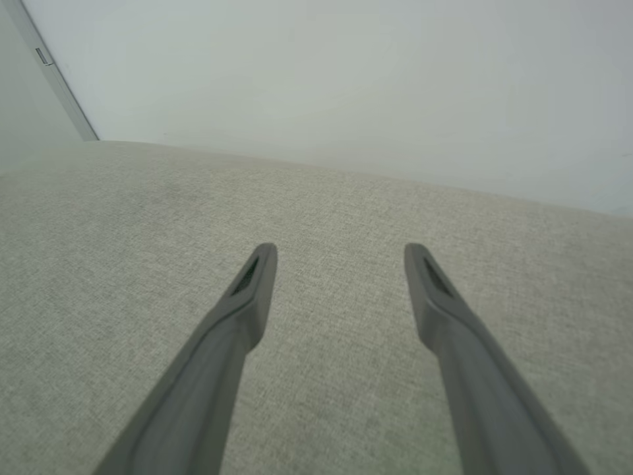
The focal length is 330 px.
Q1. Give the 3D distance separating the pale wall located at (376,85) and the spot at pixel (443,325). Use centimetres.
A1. About 39.1 cm.

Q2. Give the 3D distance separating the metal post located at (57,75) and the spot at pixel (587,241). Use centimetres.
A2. About 99.0 cm.

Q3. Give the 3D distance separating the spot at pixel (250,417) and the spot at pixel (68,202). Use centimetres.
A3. About 29.1 cm.

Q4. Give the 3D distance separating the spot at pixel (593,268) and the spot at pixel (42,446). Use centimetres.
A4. About 28.1 cm.

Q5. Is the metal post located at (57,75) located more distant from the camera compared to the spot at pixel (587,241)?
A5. yes

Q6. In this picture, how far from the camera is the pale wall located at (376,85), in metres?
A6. I'd estimate 0.399 m.

